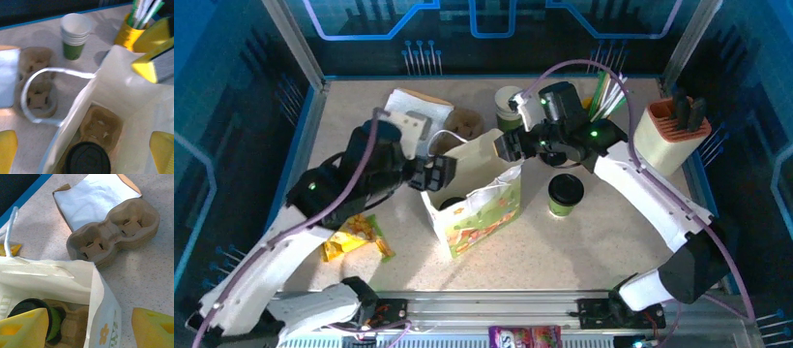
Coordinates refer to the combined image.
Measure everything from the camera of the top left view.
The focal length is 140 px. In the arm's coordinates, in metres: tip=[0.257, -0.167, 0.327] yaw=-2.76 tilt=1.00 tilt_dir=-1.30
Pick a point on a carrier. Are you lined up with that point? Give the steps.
Carrier: pixel (100, 124)
Spot straight below the gripper: (61, 158)
Offset right in the picture ~ 0.105 m
Offset up in the picture ~ 0.093 m
Picture right, in the arm's axes = (cos(yaw), sin(yaw)) = (cos(-2.76), sin(-2.76)) = (-0.928, -0.372)
Picture up, in the arm's axes = (-sin(yaw), cos(yaw)) = (0.372, -0.928)
Move = offset right * picture right + offset up * picture up = 0.105 * (-0.928, -0.372) + 0.093 * (0.372, -0.928) = (-0.063, -0.125) m
New position = tip + move = (0.257, -0.167) + (-0.063, -0.125) = (0.194, -0.292) m
Length of the move = sqrt((-0.063)**2 + (-0.125)**2) = 0.140 m
Lined up (within 0.02 m)? 0.140 >= 0.02, so no
